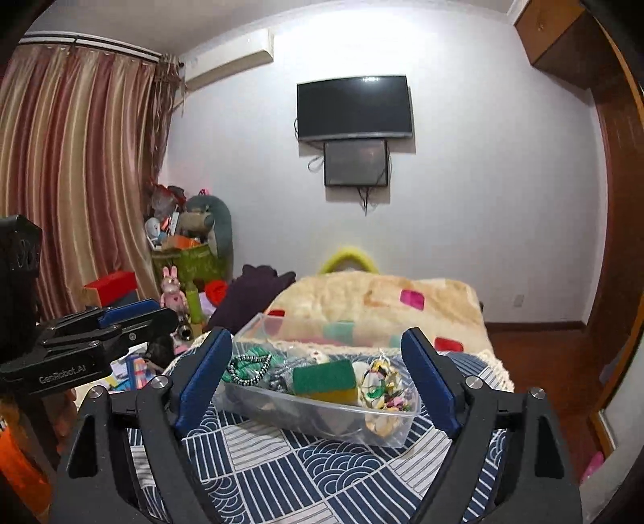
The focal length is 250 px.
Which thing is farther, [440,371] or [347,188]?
[347,188]

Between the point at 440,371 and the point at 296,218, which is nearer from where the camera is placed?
the point at 440,371

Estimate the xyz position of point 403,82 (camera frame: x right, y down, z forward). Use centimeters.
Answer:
(54.3, -114.3, 115.9)

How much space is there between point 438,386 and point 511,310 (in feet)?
6.352

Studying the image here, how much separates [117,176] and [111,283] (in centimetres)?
103.7

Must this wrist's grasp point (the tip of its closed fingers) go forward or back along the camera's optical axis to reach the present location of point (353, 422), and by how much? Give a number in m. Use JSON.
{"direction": "forward", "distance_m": 0.082}

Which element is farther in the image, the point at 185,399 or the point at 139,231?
the point at 139,231

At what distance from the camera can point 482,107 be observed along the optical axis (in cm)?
109.2

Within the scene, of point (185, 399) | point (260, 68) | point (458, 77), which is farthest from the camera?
point (260, 68)

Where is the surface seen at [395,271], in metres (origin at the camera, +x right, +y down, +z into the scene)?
(0.528, 0.024, 1.599)

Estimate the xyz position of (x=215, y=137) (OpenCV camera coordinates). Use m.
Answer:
(-0.811, -1.051, 1.704)

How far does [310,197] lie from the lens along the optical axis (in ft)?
5.349

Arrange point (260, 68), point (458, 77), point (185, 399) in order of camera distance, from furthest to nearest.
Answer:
point (260, 68)
point (458, 77)
point (185, 399)

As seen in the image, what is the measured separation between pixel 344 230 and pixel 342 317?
3.223ft

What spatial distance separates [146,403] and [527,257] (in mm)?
1941

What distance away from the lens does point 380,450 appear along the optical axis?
0.703ft

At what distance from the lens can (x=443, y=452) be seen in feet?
0.608

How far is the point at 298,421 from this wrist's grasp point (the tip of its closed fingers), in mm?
177

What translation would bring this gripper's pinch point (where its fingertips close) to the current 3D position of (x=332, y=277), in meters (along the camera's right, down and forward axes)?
(0.060, -0.002, 0.805)

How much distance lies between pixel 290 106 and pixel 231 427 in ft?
5.919

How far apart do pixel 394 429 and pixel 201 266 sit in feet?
5.553

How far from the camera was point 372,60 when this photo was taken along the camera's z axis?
121.6cm

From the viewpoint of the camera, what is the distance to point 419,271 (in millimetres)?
1548

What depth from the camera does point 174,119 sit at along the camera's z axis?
5.802ft

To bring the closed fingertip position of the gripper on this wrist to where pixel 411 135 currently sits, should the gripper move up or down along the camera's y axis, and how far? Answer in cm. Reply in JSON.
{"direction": "up", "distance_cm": 82.8}

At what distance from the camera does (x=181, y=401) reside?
0.063 metres

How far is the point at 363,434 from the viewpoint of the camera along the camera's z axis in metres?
0.217
